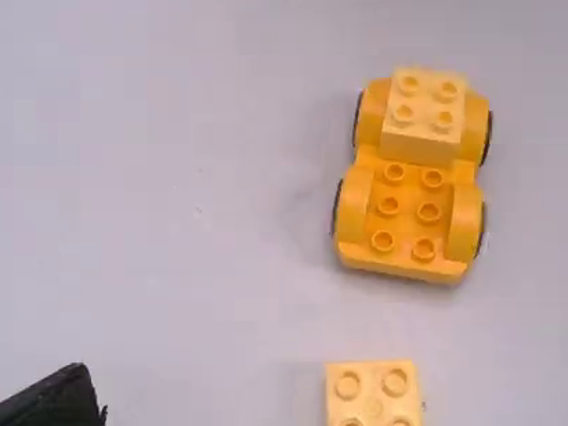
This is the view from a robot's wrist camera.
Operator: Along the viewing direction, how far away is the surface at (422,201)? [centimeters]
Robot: Approx. 21 cm.
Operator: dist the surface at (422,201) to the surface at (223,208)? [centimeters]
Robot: Approx. 9 cm.
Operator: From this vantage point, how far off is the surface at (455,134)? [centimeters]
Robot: Approx. 21 cm.
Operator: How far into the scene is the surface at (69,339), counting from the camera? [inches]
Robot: Approx. 9 in.
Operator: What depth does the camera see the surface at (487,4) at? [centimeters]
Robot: Approx. 30 cm.
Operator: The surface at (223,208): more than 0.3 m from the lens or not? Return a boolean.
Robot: False
